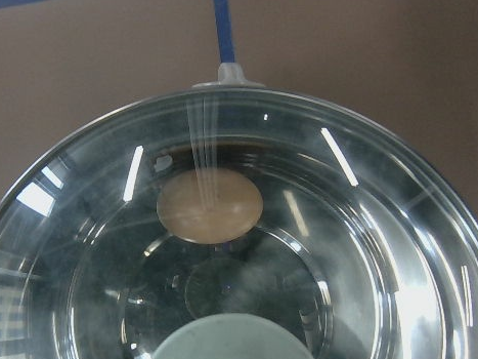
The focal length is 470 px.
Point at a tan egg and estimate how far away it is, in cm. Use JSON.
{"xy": [209, 206], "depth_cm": 25.6}
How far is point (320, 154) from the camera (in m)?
0.210
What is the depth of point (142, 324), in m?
0.298
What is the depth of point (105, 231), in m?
0.266
